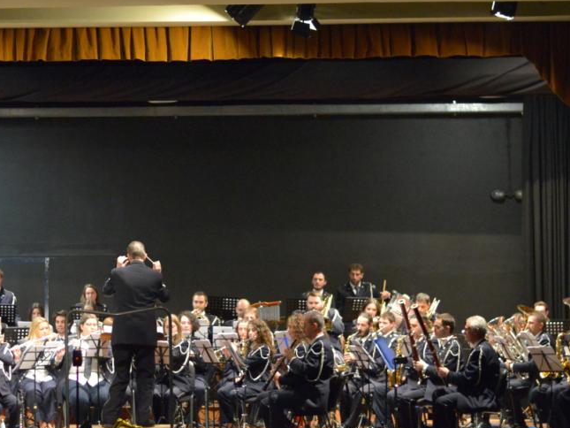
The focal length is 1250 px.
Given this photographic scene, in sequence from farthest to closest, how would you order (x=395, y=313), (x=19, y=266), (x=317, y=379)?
(x=19, y=266) > (x=395, y=313) > (x=317, y=379)

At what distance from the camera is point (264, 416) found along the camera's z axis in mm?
10919

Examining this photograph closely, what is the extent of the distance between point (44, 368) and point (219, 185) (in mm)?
5057

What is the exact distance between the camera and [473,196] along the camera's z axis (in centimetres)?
1538

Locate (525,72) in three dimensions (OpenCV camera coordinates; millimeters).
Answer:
(2446, -1447, 13083)

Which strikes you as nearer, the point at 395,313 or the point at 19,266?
the point at 395,313

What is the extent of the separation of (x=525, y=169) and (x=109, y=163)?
4987 mm

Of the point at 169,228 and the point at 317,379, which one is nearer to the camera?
the point at 317,379

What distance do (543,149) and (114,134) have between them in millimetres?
5125

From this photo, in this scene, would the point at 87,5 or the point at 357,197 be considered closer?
the point at 87,5

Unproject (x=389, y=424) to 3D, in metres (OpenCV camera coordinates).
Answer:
(0.83, 1.69, 10.24)

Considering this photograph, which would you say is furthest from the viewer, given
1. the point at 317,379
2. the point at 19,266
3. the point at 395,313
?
the point at 19,266

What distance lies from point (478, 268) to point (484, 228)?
1.59 feet

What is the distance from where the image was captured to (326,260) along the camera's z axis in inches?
606

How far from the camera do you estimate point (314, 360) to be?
959 centimetres

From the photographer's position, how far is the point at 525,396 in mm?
11270

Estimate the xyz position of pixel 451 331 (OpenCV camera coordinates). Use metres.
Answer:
(1.37, 0.97, 10.62)

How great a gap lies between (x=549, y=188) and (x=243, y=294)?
382 cm

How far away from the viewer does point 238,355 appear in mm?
10399

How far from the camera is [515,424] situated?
11372 millimetres

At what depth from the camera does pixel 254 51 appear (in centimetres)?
1100

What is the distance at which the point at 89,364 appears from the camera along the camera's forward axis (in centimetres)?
1089

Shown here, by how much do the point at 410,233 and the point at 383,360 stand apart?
5.34 metres
